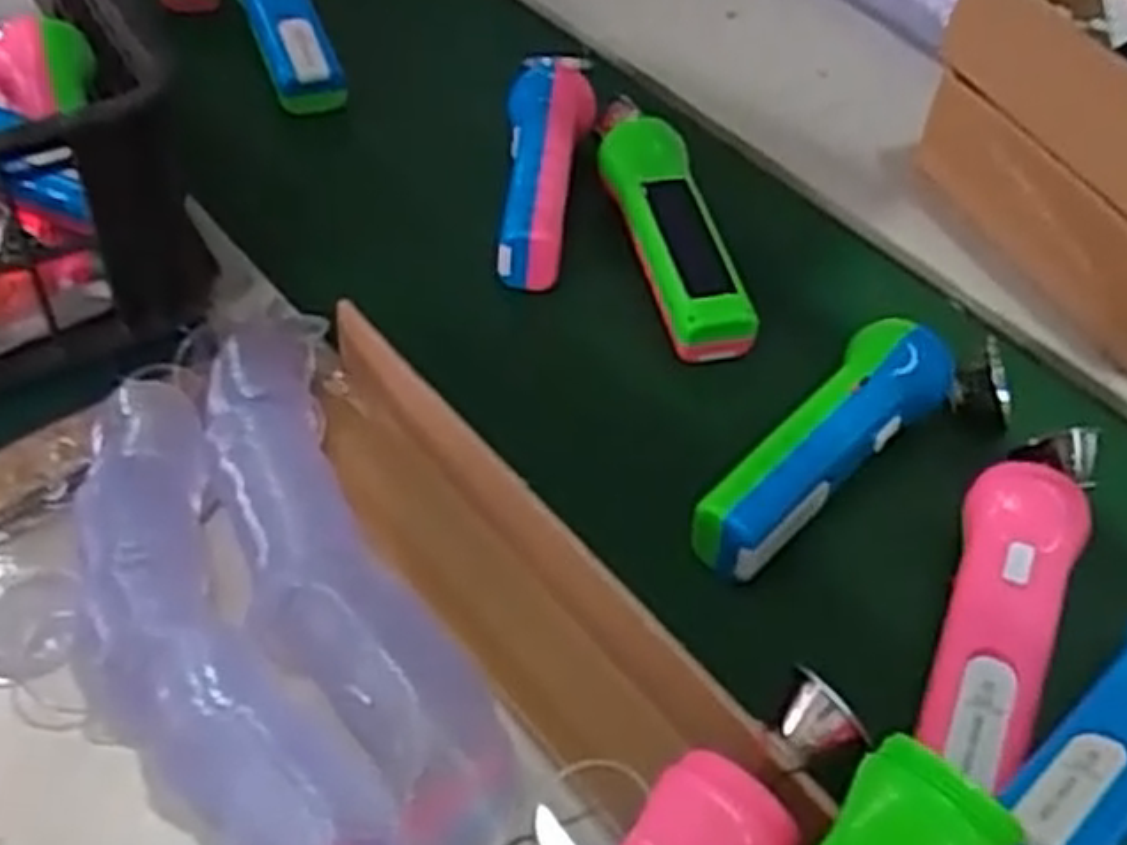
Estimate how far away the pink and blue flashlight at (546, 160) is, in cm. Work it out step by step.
Opposite edges: (555, 55), (538, 293)
True span ~ 14.0 cm
Apparent span = sqrt((555 - 538)**2 + (293 - 55)**2) = 239 px
Focal length ~ 1230 px
Distance = focal length * true span / apparent span = 1230 * 14.0 / 239 = 72.1 cm
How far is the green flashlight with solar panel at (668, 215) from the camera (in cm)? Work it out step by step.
Opposite edges: (618, 100), (727, 359)
True span ~ 15.8 cm
Apparent span = sqrt((727 - 618)**2 + (359 - 100)**2) = 281 px
Distance = focal length * true span / apparent span = 1230 * 15.8 / 281 = 69.2 cm
